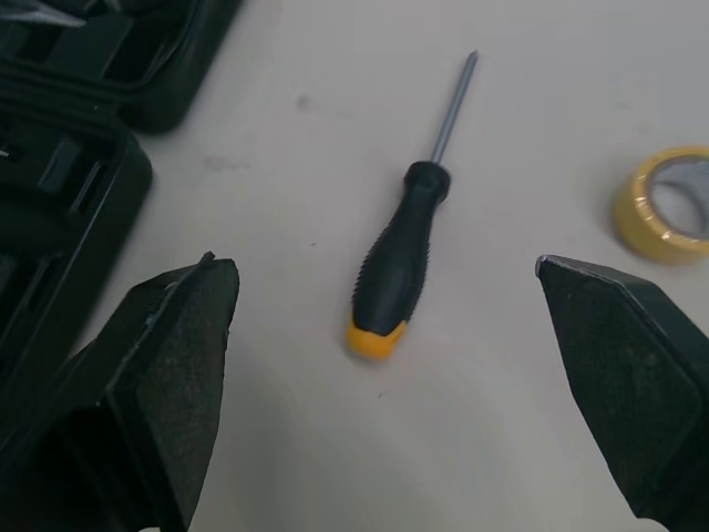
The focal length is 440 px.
[INFO] pixel (90,194) distance from viewpoint: 193 millimetres
[INFO] pixel (414,366) range from camera: 169 millimetres
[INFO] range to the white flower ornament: not in this picture
